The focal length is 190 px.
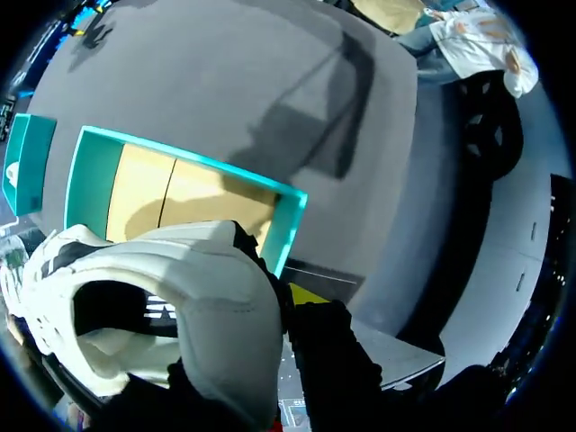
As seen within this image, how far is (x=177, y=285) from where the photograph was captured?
6.6 centimetres

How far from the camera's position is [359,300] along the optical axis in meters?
0.426

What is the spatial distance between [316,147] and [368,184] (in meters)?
0.141

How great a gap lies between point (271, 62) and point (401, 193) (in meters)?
0.429

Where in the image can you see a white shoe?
(152, 307)

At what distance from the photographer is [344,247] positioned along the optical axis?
0.393 meters

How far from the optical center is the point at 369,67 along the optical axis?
34.2 cm

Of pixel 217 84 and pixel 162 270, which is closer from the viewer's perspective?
pixel 162 270

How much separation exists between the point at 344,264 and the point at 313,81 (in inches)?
16.00

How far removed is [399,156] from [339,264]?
0.986 ft

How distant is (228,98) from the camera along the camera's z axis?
0.310 meters

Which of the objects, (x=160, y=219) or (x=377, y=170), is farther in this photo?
(x=377, y=170)

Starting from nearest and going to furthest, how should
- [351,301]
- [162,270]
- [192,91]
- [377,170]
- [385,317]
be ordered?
[162,270] < [192,91] < [377,170] < [351,301] < [385,317]

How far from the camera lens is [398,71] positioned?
355mm

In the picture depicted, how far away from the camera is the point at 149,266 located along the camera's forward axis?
69mm

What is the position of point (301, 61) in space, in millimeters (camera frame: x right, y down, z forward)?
(44, -339, 318)

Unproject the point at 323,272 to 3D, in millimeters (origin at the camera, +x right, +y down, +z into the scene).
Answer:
(90, 123, 393)

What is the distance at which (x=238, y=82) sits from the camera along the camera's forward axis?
307 millimetres
